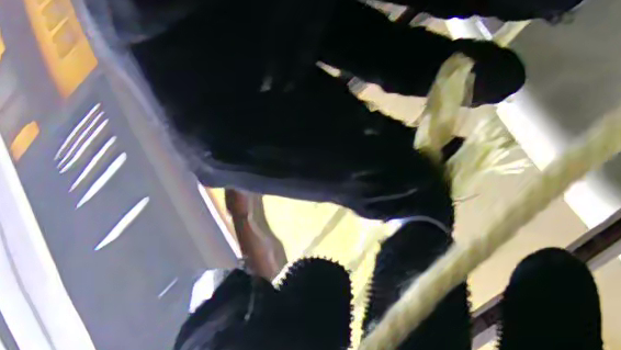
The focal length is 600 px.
### From this vantage point, how far off is point 106,151? Use a full sentence.
In this image, the depth of point 106,151 is roughly 61.1 centimeters.

### From this vantage point, how far off is point 65,155? Use a full sentence.
In this image, the depth of point 65,155 is roughly 64.2 centimeters.

### From this vantage point, how far off is point 10,288? Use a full sentence.
In this image, the depth of point 10,288 is roughly 65.3 centimeters.

### From this vantage point, how far off is point 289,74? Use a full sentence.
In this image, the depth of point 289,74 is roughly 14.7 centimeters.

### From this vantage point, how far off is point 462,79? Use a full sentence.
In this image, the depth of point 462,79 is roughly 14.9 centimeters.

### From this vantage point, how far off is point 117,114? Use a full sentence.
In this image, the depth of point 117,114 is roughly 61.5 centimeters.

### Find the distance between point 619,303 and the camera. Use a full sentence.
Looking through the camera, point 619,303 is about 36.1 centimeters away.

